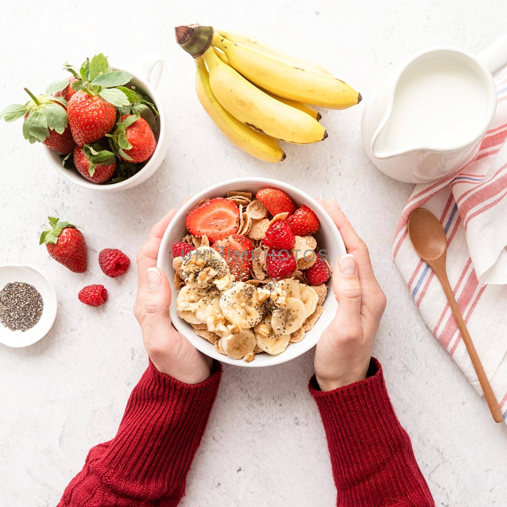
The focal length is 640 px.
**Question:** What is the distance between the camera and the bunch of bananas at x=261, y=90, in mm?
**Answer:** 525 mm

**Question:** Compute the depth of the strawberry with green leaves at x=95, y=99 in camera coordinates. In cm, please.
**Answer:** 46.5 cm

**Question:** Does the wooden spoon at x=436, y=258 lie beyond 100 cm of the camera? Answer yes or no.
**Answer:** No

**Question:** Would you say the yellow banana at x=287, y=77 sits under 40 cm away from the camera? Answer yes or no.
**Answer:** No

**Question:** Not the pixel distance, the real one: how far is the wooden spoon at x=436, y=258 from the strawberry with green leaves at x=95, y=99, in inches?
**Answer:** 11.9 in

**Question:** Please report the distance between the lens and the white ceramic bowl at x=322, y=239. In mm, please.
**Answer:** 494 mm

